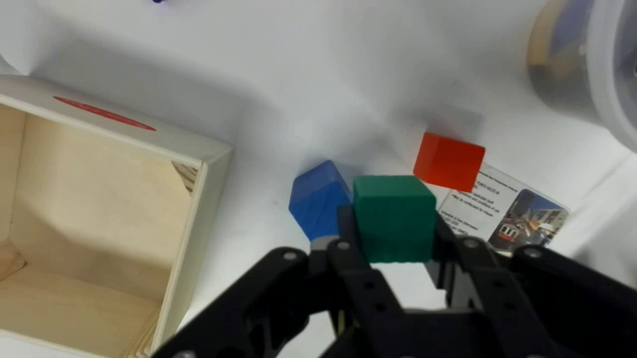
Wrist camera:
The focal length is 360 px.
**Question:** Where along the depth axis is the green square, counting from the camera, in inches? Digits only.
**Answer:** 5.6

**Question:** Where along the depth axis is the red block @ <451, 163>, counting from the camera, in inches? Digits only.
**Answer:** 8.4

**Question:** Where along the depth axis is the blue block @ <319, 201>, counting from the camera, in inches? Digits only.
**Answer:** 7.4

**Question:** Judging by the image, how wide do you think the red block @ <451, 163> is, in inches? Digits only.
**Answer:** 1.5

